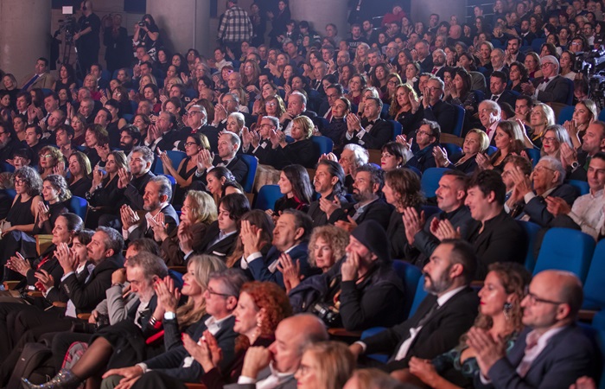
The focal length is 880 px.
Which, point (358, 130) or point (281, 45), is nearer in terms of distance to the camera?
point (358, 130)

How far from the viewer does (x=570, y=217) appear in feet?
14.2

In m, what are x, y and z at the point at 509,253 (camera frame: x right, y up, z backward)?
(0.94, -0.27, -4.02)

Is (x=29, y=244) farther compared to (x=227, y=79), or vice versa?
(x=227, y=79)

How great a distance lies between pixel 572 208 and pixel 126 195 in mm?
3495

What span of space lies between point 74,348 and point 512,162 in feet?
8.16

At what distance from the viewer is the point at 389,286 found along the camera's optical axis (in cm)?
377

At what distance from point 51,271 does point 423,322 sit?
3028 mm

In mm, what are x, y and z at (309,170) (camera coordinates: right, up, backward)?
(58, 186, -6910)

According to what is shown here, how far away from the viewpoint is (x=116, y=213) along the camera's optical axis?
677cm

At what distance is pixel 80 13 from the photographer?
14.1 m

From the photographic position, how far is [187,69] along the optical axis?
38.2ft

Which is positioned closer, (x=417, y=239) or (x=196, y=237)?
(x=417, y=239)

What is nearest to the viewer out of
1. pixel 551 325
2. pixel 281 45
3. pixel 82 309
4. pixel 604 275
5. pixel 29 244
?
pixel 551 325

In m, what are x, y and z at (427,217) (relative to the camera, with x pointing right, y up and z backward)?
(0.67, -0.12, -4.76)

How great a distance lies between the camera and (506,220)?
4.13m

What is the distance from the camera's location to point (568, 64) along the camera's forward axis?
836cm

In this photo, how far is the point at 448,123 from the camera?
727cm

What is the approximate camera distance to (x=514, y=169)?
4.73m

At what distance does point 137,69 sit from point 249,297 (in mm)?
8371

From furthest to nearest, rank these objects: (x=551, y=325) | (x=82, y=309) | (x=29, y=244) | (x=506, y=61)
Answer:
(x=506, y=61) > (x=29, y=244) > (x=82, y=309) > (x=551, y=325)

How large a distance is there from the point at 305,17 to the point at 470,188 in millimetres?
9892

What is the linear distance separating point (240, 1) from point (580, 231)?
12.4 metres
